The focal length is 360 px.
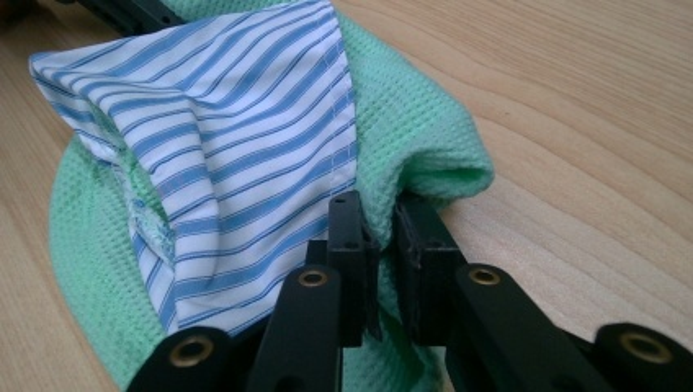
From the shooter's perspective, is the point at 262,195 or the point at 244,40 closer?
the point at 262,195

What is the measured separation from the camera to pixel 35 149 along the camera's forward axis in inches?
5.78

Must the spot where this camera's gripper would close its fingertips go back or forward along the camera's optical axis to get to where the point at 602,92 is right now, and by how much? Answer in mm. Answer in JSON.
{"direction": "forward", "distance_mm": 21}

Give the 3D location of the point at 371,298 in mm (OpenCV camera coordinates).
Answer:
(6, 23, 81)

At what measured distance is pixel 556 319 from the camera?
10.0 cm

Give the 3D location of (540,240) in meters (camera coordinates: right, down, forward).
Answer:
(0.061, 0.014, 0.110)

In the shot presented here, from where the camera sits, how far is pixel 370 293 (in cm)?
8.0

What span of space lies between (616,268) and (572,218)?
18 mm

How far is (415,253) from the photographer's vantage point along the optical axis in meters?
0.075

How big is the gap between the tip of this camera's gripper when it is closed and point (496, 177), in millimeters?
46

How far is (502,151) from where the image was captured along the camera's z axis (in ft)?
0.413

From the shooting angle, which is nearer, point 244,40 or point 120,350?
point 120,350

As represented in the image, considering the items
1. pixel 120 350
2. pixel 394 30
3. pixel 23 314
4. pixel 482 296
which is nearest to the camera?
pixel 482 296

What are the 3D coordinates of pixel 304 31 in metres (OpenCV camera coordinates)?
(-0.013, -0.055, 0.118)

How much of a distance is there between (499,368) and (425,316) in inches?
0.99

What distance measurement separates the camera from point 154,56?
0.410ft

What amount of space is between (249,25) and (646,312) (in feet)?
0.499

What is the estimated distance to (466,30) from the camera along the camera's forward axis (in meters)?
0.155

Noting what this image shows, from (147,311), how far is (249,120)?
6.2 centimetres

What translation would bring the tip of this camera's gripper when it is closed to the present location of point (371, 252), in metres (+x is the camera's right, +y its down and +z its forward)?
(-0.003, 0.004, -0.033)

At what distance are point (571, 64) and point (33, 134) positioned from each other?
8.88 inches

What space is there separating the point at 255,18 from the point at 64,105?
6.9 cm

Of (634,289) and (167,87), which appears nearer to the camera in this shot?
(634,289)

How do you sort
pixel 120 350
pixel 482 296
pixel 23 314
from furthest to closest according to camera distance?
pixel 23 314, pixel 120 350, pixel 482 296

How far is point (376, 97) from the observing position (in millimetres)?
104

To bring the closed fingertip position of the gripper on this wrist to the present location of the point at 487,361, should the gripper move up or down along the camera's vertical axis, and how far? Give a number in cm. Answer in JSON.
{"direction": "down", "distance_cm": 1.7}

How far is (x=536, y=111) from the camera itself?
0.132m
